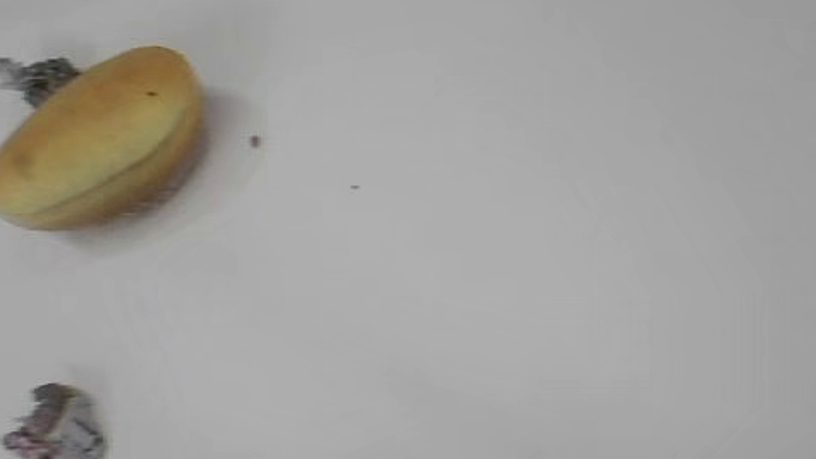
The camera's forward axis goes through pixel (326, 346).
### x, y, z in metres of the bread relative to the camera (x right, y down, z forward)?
[-0.095, -0.092, 0.378]

